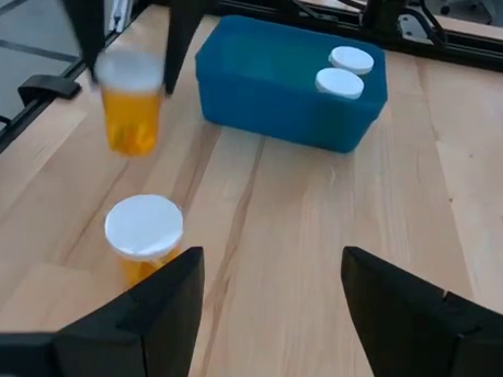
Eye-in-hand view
If an object at the centre and the white cap at (145, 218) were listed from right to left, would the white cap at (145, 218) be listed after or before the centre object? after
If the white cap at (145, 218) had to be moved to sit on the centre marker, should it go left or right? right
Which way should the pale round cap at (350, 58) slide to reach the nearer side edge of the photo, left or right? right
To make the white cap at (145, 218) as far from the camera as the pale round cap at (350, 58), which way would the white cap at (145, 218) need to move, away from the camera or toward the camera? away from the camera
Reading the photo as a north-up map, which of the pale round cap at (350, 58) or the white cap at (145, 218) would you reach first when walking in from its southern edge? the white cap
